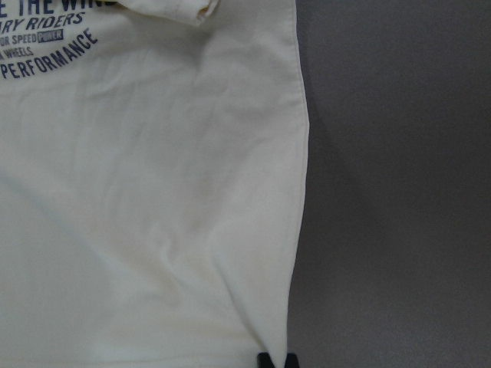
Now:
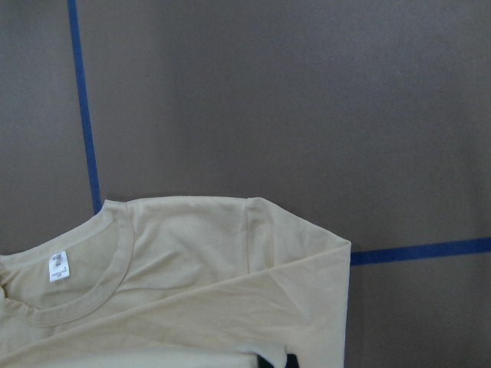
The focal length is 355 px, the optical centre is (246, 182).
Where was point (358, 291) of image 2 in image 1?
out of view
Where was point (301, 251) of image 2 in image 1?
out of view
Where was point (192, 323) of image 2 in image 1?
out of view
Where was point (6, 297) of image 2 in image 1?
out of view
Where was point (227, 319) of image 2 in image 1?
out of view
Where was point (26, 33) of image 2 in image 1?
out of view
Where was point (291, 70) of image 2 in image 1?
out of view
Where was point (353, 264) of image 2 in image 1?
out of view
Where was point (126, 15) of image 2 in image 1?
out of view
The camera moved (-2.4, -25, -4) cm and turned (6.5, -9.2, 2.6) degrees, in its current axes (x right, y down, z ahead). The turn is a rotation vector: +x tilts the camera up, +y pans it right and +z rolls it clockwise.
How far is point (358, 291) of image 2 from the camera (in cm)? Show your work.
In image 1: out of view, so can't triangulate
Depth by eye: about 26.9 cm
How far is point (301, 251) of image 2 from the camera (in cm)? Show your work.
In image 1: out of view, so can't triangulate
Depth by eye: about 27.2 cm
